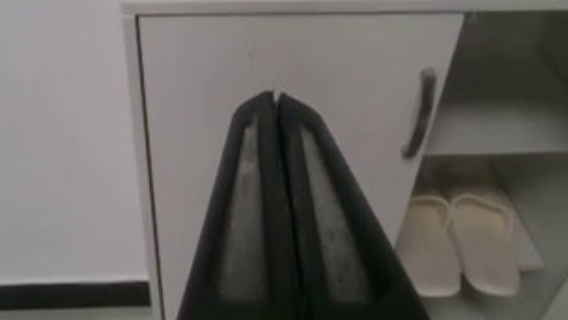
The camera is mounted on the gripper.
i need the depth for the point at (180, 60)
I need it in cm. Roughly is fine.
49 centimetres

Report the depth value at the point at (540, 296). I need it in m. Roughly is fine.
0.92 metres

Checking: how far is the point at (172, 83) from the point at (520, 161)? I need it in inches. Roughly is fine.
26 inches

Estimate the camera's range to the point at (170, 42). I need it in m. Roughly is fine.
0.48 metres

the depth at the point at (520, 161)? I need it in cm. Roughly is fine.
98 centimetres

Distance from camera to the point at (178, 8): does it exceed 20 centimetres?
yes

